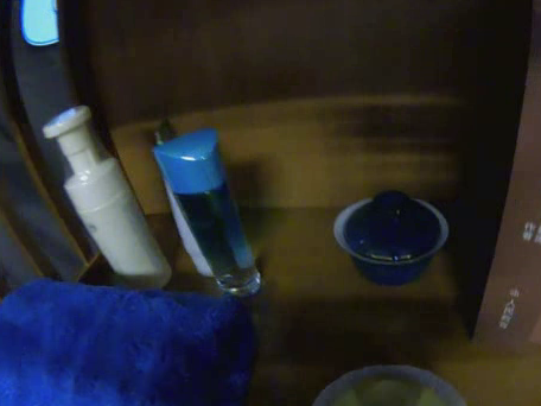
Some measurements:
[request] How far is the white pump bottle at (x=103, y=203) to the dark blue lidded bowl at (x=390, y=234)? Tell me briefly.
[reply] About 20.1 cm.
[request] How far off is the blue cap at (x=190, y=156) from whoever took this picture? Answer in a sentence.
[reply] The blue cap at (x=190, y=156) sits about 21.6 cm away.
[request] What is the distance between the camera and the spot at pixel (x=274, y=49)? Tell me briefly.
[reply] Somewhere near 29.1 cm.
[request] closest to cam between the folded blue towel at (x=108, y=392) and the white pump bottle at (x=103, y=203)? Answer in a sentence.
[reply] That's the folded blue towel.
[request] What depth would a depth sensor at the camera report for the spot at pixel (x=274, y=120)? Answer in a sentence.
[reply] The camera is 33.0 cm from the spot at pixel (x=274, y=120).
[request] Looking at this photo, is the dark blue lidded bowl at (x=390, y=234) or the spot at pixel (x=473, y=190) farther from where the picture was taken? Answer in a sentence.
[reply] My answer is the spot at pixel (x=473, y=190).
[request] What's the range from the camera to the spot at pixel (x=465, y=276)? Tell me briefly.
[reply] Depth: 25.3 cm.
